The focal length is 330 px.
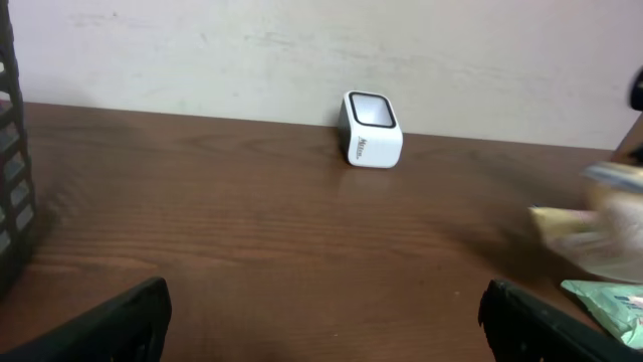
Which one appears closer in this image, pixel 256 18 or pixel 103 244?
pixel 103 244

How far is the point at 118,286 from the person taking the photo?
27.3cm

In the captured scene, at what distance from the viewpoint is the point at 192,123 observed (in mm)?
554

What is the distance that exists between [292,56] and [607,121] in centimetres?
80.1

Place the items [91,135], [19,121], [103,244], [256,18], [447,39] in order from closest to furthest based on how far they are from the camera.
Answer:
[19,121] → [103,244] → [91,135] → [256,18] → [447,39]

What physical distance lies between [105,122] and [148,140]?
0.088m

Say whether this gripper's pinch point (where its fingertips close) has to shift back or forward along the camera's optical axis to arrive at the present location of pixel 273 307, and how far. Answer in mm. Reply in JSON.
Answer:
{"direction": "forward", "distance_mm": 189}

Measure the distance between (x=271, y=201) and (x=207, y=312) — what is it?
0.553 ft

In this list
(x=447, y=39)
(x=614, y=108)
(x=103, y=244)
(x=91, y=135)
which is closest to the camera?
(x=103, y=244)

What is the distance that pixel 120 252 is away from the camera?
0.302m

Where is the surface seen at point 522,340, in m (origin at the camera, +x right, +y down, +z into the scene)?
(0.047, 0.037, 0.076)

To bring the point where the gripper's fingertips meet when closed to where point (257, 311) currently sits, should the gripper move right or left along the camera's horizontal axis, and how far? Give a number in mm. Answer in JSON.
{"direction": "left", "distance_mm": 56}

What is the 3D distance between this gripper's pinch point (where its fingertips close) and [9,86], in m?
0.246

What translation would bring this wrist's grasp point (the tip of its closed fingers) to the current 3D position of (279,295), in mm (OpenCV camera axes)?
(-39, 69, 200)

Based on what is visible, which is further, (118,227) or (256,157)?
(256,157)

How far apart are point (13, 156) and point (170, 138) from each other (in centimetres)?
28.1

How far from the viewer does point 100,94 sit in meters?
0.528

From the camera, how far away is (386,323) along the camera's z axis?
292mm

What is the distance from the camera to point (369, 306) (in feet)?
0.998

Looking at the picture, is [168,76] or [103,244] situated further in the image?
[168,76]

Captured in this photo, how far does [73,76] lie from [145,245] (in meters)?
0.369

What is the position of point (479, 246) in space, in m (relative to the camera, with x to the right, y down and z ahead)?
(0.196, 0.082, 0.411)

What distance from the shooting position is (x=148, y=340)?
86 millimetres

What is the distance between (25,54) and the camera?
1.564 feet

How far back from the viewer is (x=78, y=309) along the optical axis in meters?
0.250

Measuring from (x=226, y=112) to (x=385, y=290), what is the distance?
425mm

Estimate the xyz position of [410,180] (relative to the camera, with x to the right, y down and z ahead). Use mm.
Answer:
(139, -2, 526)
